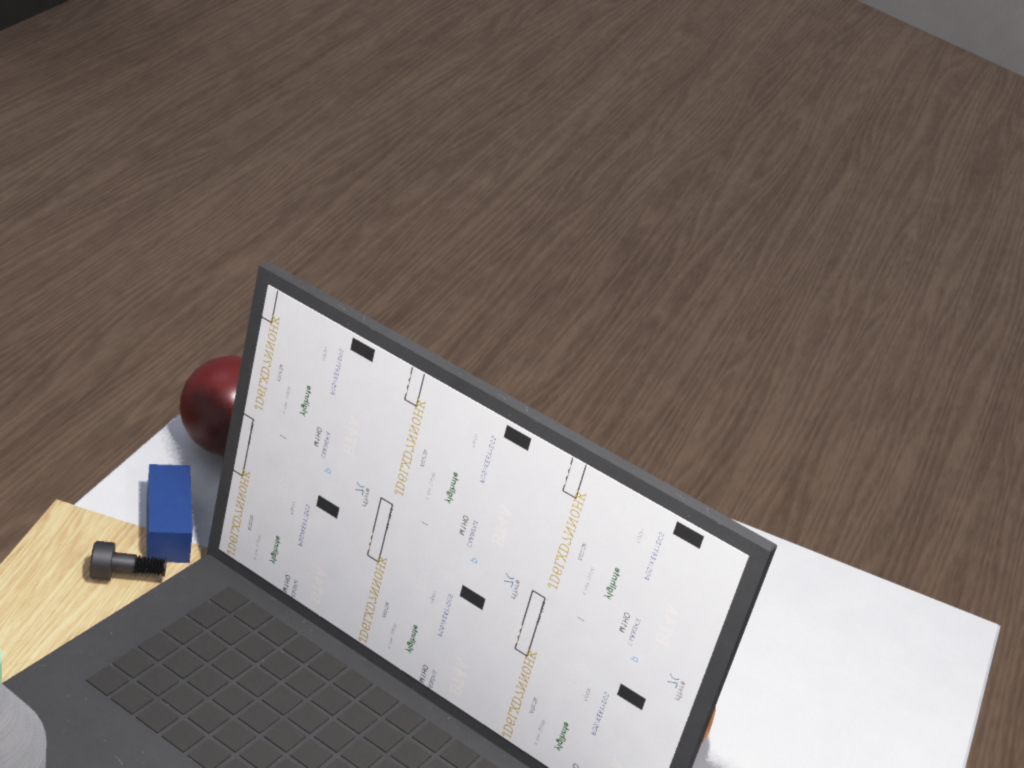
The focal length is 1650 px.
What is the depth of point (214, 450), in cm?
107.3
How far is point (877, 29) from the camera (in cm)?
389.1
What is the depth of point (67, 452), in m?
2.047
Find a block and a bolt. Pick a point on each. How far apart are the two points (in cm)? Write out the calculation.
Block: pixel (169, 512), depth ~ 100.2 cm
Bolt: pixel (121, 562), depth ~ 97.0 cm
Gap across the image ~ 3.5 cm
Depth gap = 100.2 - 97.0 = 3.2 cm
Distance = sqrt(gap across the image**2 + depth gap**2) = sqrt(3.5**2 + 3.2**2) = 4.7 cm
